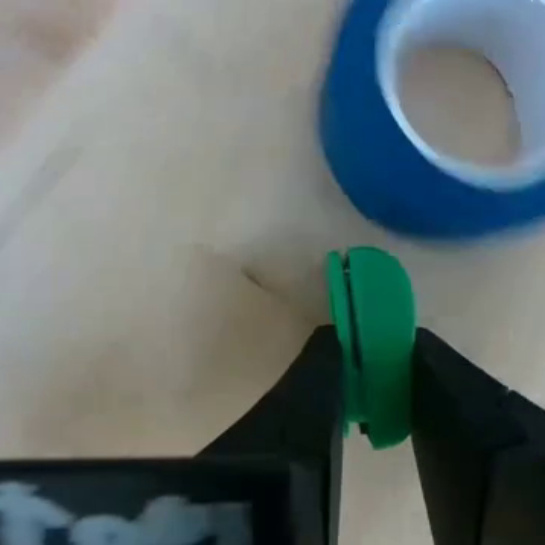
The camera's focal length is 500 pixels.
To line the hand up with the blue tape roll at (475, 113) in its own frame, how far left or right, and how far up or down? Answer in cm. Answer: right 2.0 centimetres; up 5.0 centimetres
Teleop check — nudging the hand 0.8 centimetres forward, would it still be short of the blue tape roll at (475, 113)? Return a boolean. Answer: true
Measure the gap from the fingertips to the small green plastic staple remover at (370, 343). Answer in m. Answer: roughly 0.021 metres
